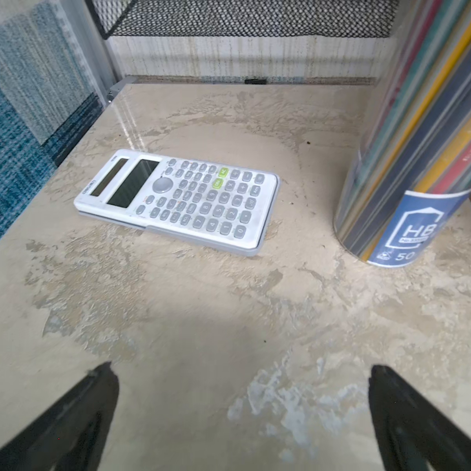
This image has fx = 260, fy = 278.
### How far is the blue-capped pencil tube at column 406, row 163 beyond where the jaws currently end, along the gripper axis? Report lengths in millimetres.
70

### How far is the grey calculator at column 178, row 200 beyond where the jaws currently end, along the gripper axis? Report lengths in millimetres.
150

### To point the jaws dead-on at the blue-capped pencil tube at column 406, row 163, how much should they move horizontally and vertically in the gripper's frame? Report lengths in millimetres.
81 to the right, 56 up

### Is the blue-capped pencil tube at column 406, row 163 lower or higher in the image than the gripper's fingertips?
higher

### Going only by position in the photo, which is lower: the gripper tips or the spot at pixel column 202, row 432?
the spot at pixel column 202, row 432

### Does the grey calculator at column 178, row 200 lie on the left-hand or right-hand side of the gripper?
left

